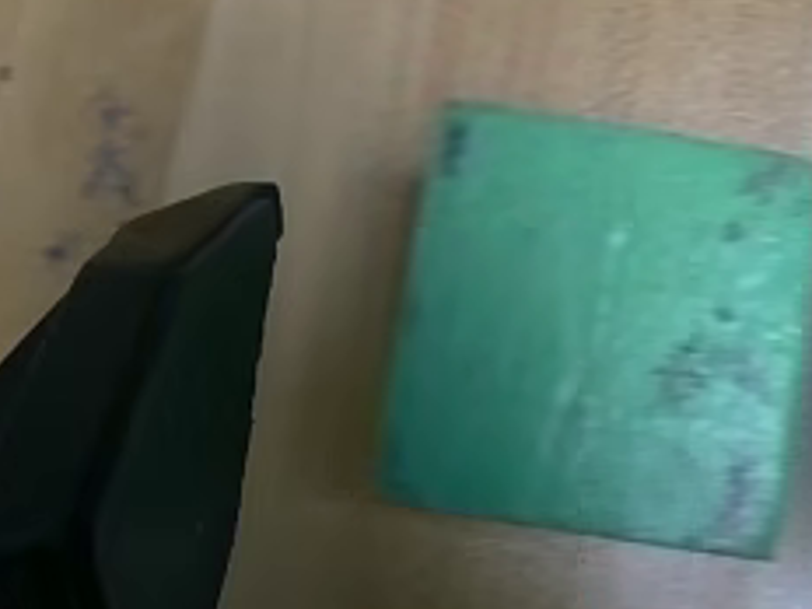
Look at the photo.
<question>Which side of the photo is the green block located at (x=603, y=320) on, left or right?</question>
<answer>right</answer>
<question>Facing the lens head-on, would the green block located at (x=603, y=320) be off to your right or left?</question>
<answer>left</answer>
